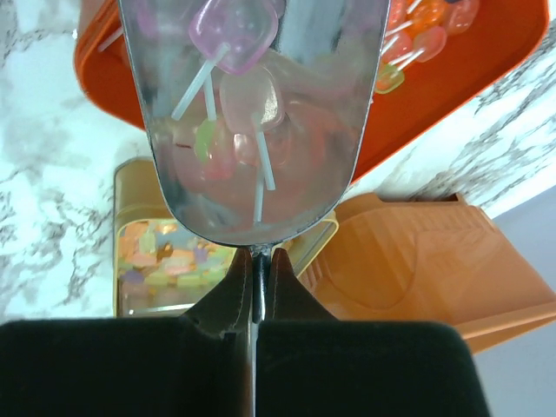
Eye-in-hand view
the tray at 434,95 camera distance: 229 millimeters
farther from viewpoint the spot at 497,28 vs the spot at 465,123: the spot at 465,123
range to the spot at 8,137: 213 millimeters
